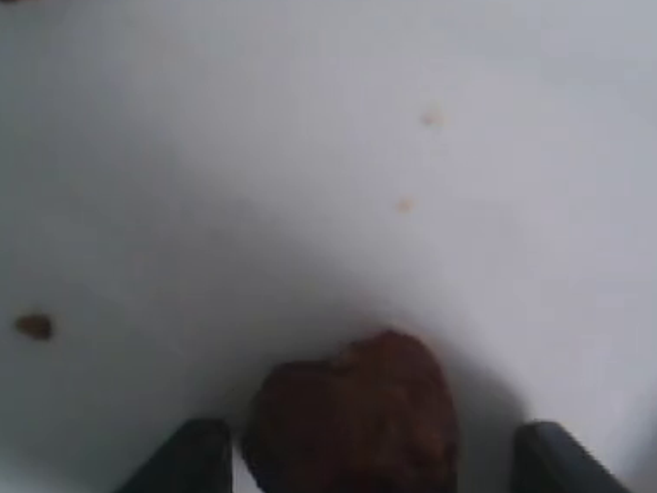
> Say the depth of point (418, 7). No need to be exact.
11 cm
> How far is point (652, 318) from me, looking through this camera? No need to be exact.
12 cm
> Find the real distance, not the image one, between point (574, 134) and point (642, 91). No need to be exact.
1 cm
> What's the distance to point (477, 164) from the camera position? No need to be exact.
11 cm
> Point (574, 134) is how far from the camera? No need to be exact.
11 cm
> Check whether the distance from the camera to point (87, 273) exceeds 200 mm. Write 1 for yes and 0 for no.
0
